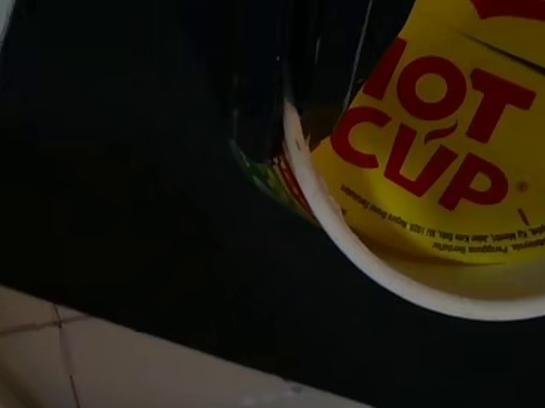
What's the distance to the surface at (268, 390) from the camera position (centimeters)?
70

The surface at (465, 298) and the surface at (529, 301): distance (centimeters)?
1

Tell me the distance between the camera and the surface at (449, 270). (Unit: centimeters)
12

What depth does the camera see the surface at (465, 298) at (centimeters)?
11

